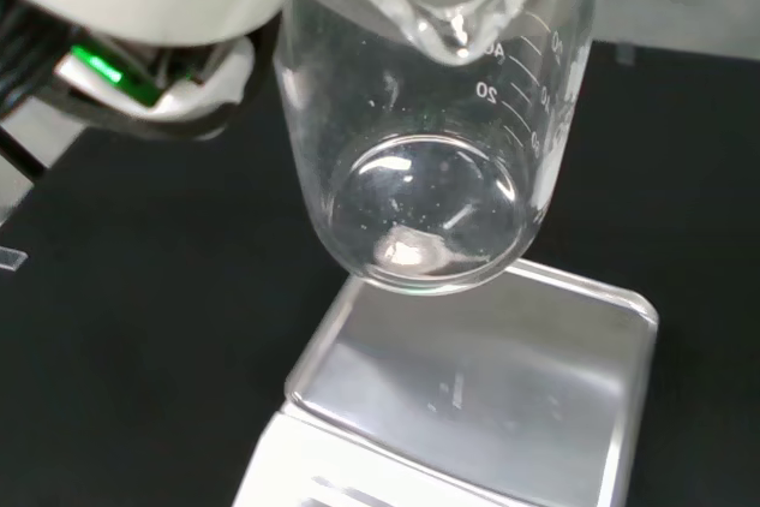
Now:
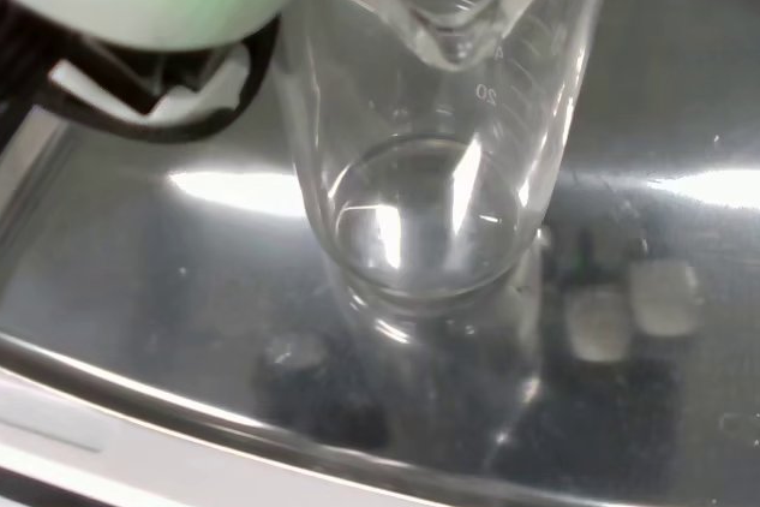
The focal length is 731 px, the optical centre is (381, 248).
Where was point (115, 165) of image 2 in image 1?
[358, 349]
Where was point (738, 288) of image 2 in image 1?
[594, 436]
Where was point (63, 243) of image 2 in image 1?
[338, 378]
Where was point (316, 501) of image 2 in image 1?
[432, 491]
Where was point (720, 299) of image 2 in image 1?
[587, 439]
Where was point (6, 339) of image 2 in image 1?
[319, 412]
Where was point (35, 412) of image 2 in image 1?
[321, 443]
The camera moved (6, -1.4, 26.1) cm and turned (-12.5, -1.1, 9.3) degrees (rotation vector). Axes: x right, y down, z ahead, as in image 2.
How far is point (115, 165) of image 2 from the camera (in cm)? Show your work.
In image 1: (358, 349)
Lens distortion: small
Without the rotation = (358, 349) rotated by (12.5, 1.1, -9.3) degrees = (376, 191)
Shift in x = 376 - 115 = 261 px
Pixels from centre = 376 - 381 = -5 px
Depth = (focal length × move right - pixels from centre × move ahead) / shift = (731 × 6 - (-5) × 26.1) / 261 = (4386 - (-130.5)) / 261 = 4516.5 / 261 = 17.3 cm
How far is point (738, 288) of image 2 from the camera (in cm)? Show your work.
In image 1: (594, 436)
Lens distortion: small
Without the rotation = (594, 436) rotated by (12.5, 1.1, -9.3) degrees = (618, 237)
Shift in x = 618 - 738 = -120 px
Pixels from centre = 618 - 381 = 237 px
Depth = (focal length × move right - pixels from centre × move ahead) / shift = (731 × 6 - 237 × 26.1) / (-120) = (4386 - 6185.7) / (-120) = -1799.7 / (-120) = 15.0 cm
